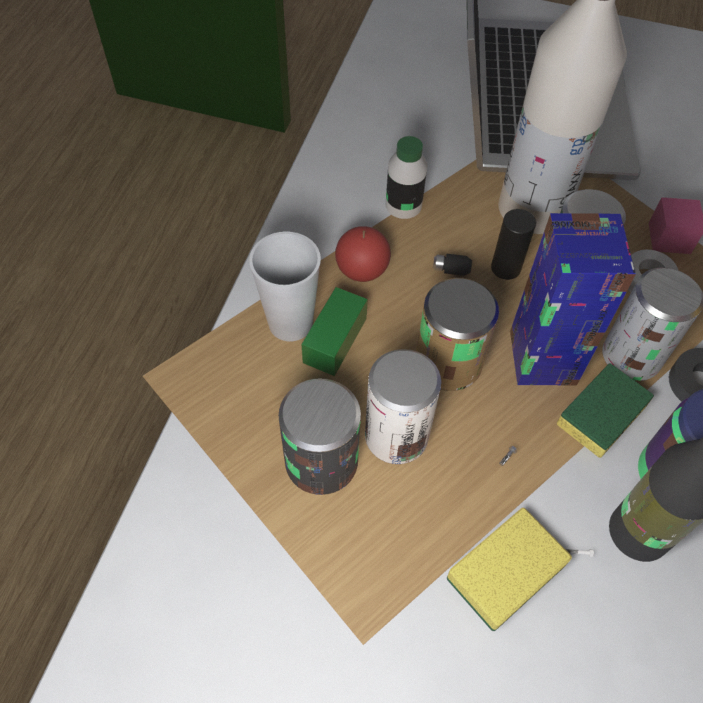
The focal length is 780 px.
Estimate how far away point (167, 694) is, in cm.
67.2
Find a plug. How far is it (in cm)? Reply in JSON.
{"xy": [453, 264], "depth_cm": 90.1}
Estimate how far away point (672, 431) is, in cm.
70.4
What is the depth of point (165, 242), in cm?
205.5
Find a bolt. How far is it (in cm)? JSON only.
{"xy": [508, 455], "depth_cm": 79.0}
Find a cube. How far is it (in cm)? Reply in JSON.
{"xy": [676, 226], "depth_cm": 90.5}
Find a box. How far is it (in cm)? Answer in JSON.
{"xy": [334, 331], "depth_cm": 82.6}
